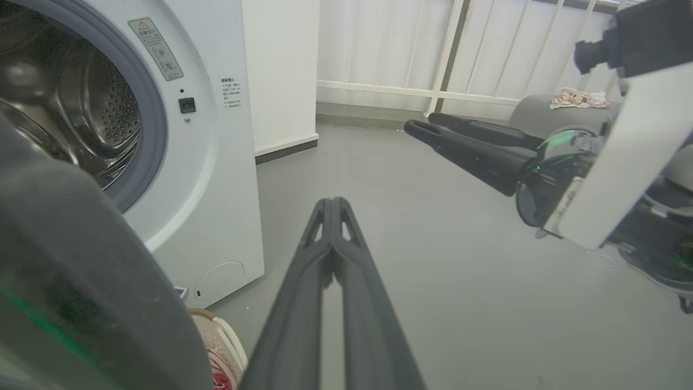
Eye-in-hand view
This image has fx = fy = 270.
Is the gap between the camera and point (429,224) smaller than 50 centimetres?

No.

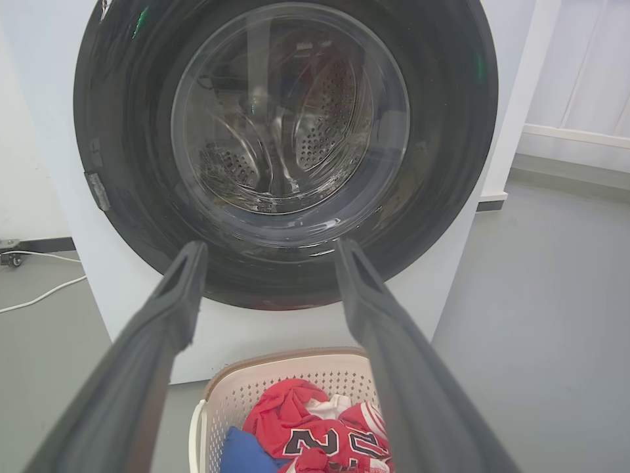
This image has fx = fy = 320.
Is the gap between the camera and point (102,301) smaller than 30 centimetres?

No.

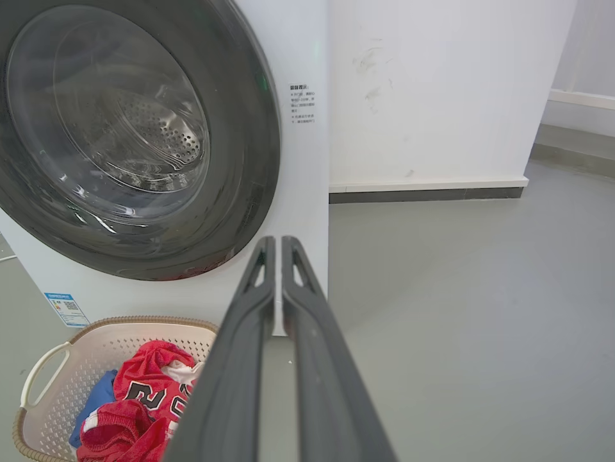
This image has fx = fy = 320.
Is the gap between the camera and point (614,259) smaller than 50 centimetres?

No.

